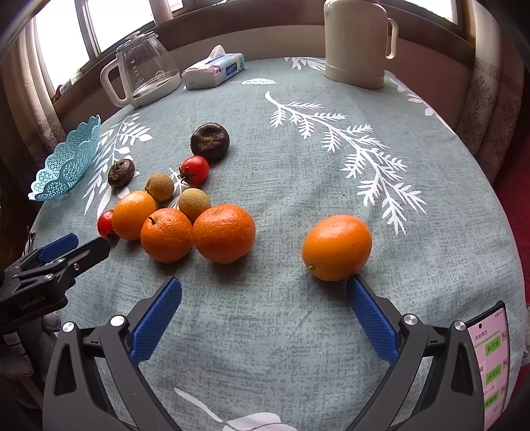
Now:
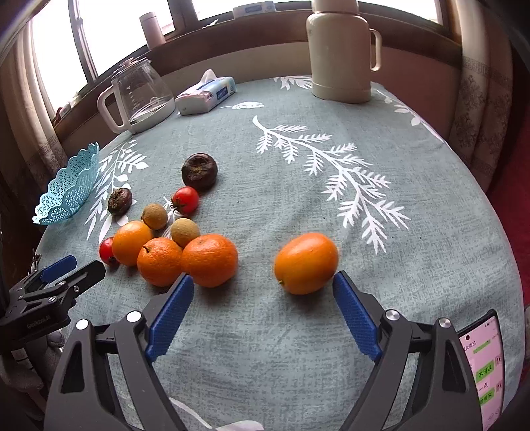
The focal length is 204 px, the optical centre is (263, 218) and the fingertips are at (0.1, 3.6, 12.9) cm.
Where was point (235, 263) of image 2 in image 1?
[253, 236]
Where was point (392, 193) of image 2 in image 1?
[409, 177]
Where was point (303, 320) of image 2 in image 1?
[325, 300]
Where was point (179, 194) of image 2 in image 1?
[188, 163]
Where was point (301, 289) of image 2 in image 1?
[332, 275]
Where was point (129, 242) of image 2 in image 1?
[131, 213]
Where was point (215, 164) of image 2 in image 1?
[227, 134]
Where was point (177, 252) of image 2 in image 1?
[186, 224]
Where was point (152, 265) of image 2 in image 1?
[158, 238]
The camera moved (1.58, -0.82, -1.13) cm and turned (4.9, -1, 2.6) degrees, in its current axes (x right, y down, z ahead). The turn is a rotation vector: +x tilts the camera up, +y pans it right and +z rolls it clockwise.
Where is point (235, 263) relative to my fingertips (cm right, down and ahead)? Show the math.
In image 1: (253, 236)
Lens distortion: small
Corrected for the turn = (253, 236) rotated by (-4.9, 1, -2.6) degrees = (258, 254)
Disparity in x = 258 - 235 = 23 px
Pixels from centre = 258 - 263 = -5 px
Depth = (focal length * move right - pixels from centre * move ahead) / disparity = (204 * 1.58 - (-5) * (-1.13)) / 23 = (322.32 - 5.65) / 23 = 316.67 / 23 = 13.8 cm
Right of the camera = (x - centre x) * depth / focal length = (235 - 263) * 13.8 / 204 = -1.9 cm
Down from the camera = (y - centre y) * depth / focal length = (263 - 218) * 13.8 / 204 = 3.0 cm
From the fingertips = (right, down, depth) - fingertips = (-1.9, 3.0, 13.8) - (0.1, 3.6, 12.9) = (-2.0, -0.6, 0.9) cm
If I closed now, would that point be between the fingertips? maybe
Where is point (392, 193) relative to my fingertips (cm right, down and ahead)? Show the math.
In image 1: (409, 177)
Lens distortion: too large to triangulate
Depth: about 16.5 cm
Right of the camera: about 12.2 cm
Down from the camera: about -2.4 cm
From the fingertips = (right, down, depth) - fingertips = (12.2, -2.4, 16.5) - (0.1, 3.6, 12.9) = (12.1, -6.0, 3.6) cm
If I closed now, would that point be between the fingertips? no
